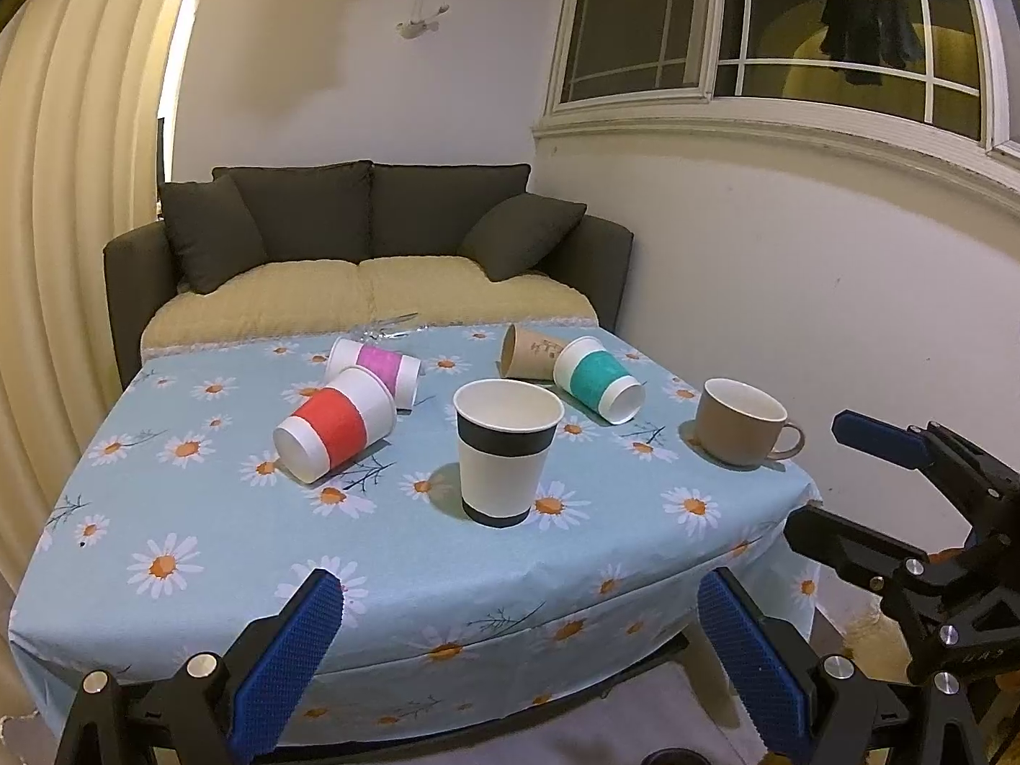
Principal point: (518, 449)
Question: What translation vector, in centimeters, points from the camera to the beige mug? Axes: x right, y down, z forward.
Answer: [21.9, -2.6, 40.9]

